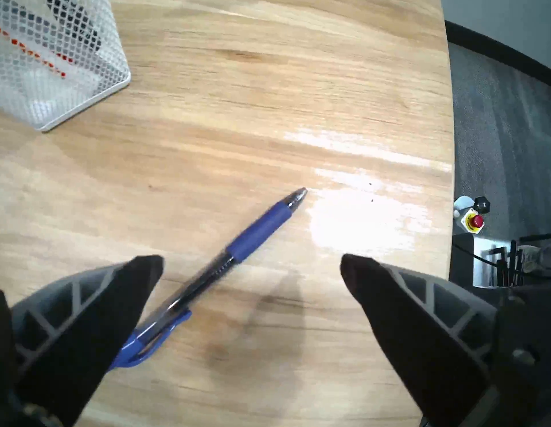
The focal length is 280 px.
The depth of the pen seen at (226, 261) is 0.140 metres.
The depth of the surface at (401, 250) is 0.164 metres.
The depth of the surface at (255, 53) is 0.178 metres.
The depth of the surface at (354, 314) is 0.154 metres.
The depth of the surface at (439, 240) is 0.169 metres.
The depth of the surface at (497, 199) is 1.074 metres.
